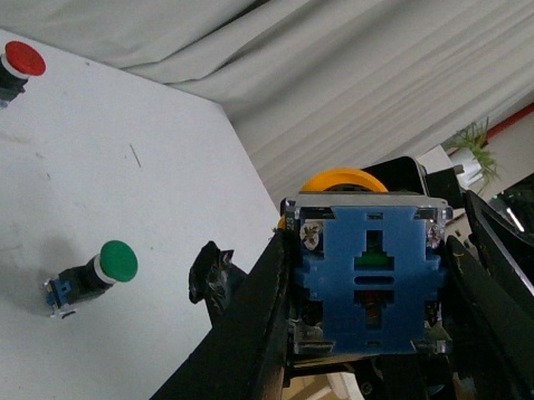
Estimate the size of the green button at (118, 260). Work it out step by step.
Physical span ≈ 3.4 cm
Endpoints: (101, 252), (137, 269)
Span in the image = √((137 - 101)² + (269 - 252)²) = 40 px
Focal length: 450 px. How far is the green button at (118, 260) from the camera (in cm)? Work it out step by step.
Distance = focal length · physical span / span in the image = 450 · 3.4 / 40 = 38.2 cm
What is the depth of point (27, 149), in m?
0.447
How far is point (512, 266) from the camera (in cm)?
15.3
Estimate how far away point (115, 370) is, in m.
0.393
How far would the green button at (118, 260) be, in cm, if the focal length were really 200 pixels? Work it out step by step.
Distance = focal length · physical span / span in the image = 200 · 3.4 / 40 = 17.0 cm
